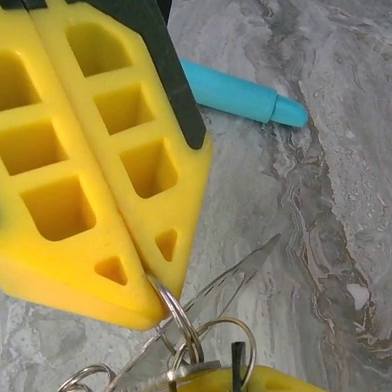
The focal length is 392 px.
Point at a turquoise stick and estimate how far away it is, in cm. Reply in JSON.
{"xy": [236, 92], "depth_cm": 35.6}
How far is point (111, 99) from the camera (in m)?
0.077
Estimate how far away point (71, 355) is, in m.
0.245
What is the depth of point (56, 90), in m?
0.071
